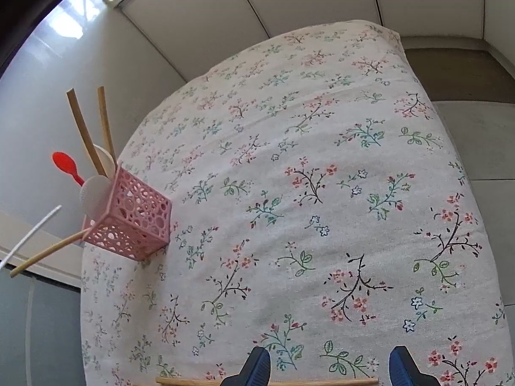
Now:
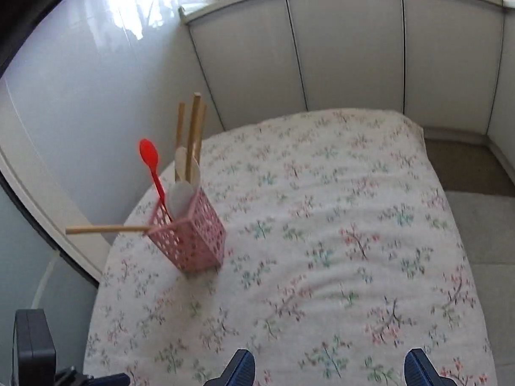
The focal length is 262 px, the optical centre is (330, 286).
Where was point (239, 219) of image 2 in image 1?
[183, 184]
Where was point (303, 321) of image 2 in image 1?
[249, 299]
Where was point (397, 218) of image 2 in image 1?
[360, 138]
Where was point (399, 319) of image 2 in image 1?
[368, 283]
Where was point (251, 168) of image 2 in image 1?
[197, 121]
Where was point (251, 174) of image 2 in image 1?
[196, 128]
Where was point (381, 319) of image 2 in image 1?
[343, 287]
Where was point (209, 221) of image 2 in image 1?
[143, 201]
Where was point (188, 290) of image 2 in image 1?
[144, 279]
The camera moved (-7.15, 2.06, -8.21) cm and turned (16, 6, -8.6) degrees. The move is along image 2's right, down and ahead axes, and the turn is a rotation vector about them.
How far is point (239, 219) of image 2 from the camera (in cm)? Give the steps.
Same point in image 1: (183, 184)
Lens distortion: too large to triangulate
Estimated depth ~ 39.1 cm
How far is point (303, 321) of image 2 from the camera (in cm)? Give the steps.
Same point in image 1: (249, 299)
Lens distortion: small
With the camera's turn undone = (249, 299) rotated by (-16, -6, 8.6) degrees = (206, 361)
Shift in x = 206 - 303 = -97 px
Pixels from centre = 206 - 330 = -124 px
Depth = (focal length * move right - pixels from centre * move ahead) / shift = (262 * (-7.15) - (-124) * (-8.21)) / (-97) = (-1873.3 - 1018.04) / (-97) = -2891.34 / (-97) = 29.8 cm
